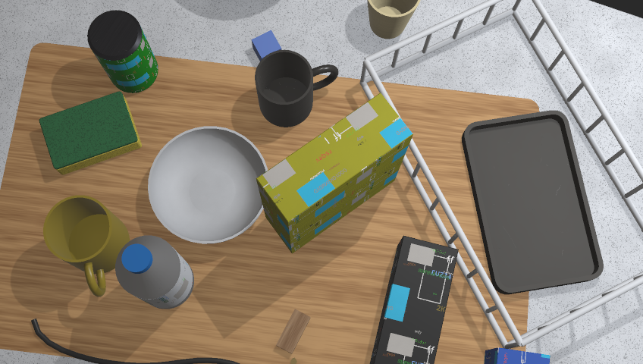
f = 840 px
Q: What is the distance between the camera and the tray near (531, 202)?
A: 109.0cm
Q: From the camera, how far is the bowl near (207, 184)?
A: 108.9cm
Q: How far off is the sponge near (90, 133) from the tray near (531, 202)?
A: 57.7cm
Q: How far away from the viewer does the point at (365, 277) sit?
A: 106.6cm
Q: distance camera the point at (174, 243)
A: 107.4cm
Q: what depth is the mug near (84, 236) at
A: 107.0cm
